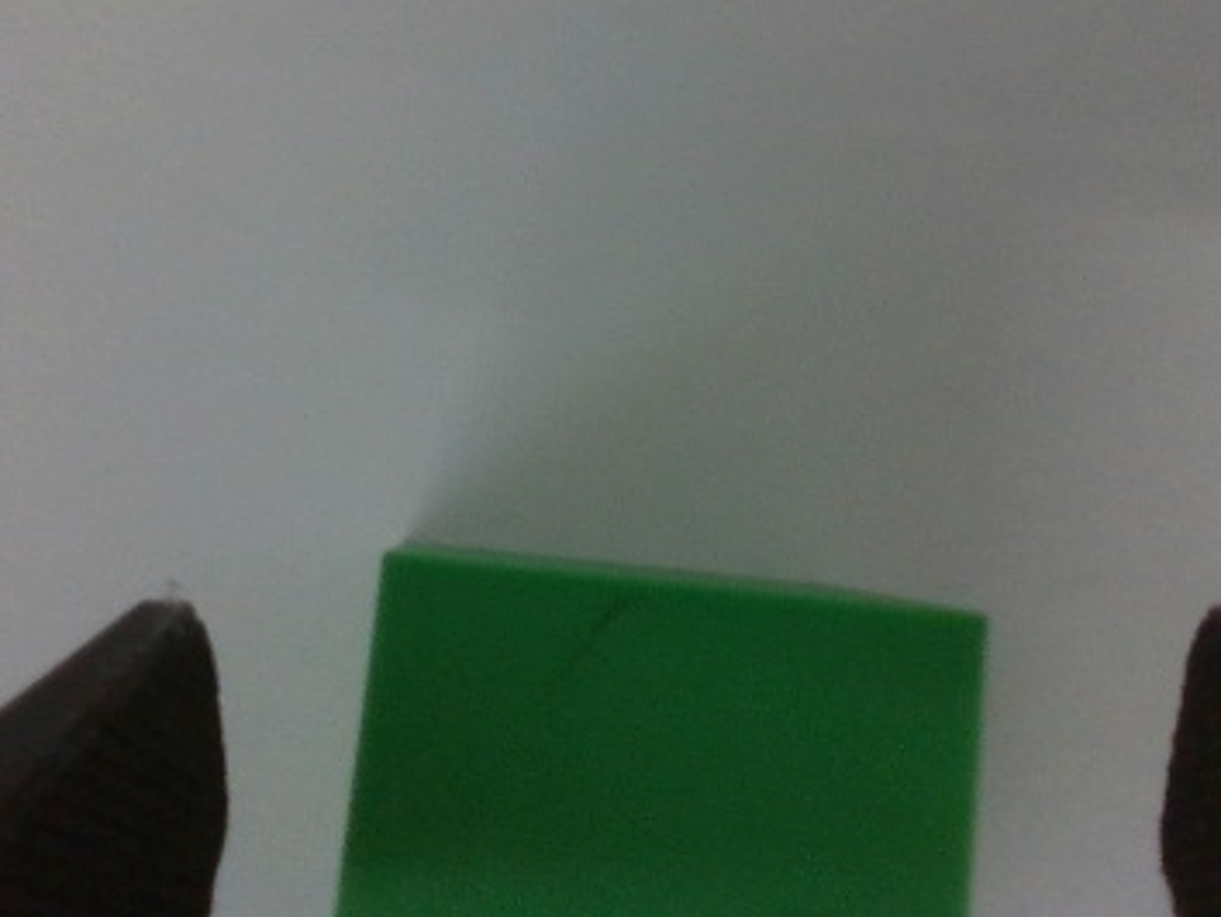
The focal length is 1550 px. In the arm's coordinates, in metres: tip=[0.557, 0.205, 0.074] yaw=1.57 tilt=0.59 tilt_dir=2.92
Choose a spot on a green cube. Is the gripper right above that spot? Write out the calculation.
Green cube: pixel (663, 746)
Spot straight below the gripper: (643, 737)
Error right in the image ~ 0.002 m
Error up in the image ~ -0.001 m
Image right, in the arm's axes = (cos(yaw), sin(yaw)) = (cos(1.57), sin(1.57)) = (0.001, 1.000)
Image up, in the arm's axes = (-sin(yaw), cos(yaw)) = (-1.000, 0.001)
Move = error right * image right + error up * image up = 0.002 * (0.001, 1.000) + (-0.001) * (-1.000, 0.001) = (0.001, 0.002) m
Target = tip + move = (0.557, 0.205) + (0.001, 0.002) = (0.558, 0.207) m
Distance to move = sqrt(0.001**2 + 0.002**2) = 0.002 m
Lined up (within 0.02 m)? 0.002 < 0.02, so yes
